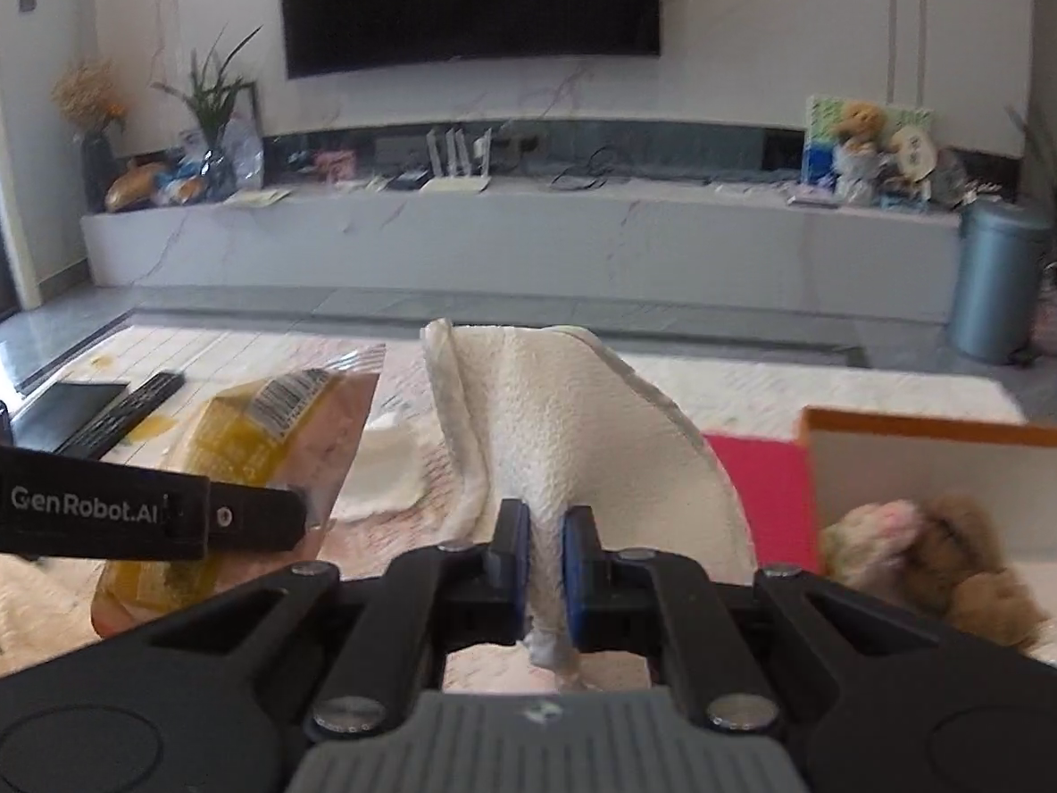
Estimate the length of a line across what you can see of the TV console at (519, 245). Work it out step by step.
True size ≈ 31.5 cm
Edge pixels: (518, 296), (521, 188)
Size in the image = √((521 − 518)² + (296 − 188)²) = 108 px
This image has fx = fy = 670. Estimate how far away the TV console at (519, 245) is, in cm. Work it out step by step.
Depth = focal length × true size / size in the image = 670 × 31.5 / 108 = 195.4 cm
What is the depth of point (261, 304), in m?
2.018
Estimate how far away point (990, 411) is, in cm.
58.1
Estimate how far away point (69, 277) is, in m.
2.309
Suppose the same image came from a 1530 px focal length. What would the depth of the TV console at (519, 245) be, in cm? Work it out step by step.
Depth = focal length × true size / size in the image = 1530 × 31.5 / 108 = 446.2 cm
